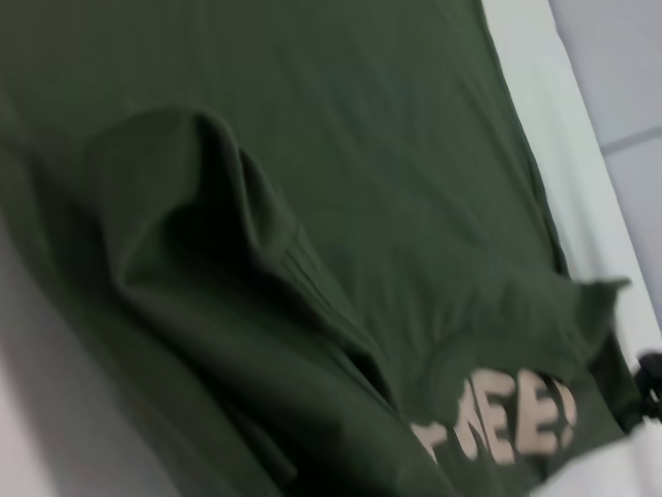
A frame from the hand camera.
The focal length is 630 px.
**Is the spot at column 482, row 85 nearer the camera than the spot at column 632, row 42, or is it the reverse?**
the spot at column 482, row 85

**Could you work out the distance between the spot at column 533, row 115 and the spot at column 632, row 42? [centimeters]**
30.6 centimetres

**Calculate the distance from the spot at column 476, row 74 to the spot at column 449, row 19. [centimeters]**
5.1 centimetres

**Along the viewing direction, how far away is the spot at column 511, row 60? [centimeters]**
65.9 centimetres

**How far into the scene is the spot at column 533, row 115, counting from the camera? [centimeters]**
66.0 centimetres

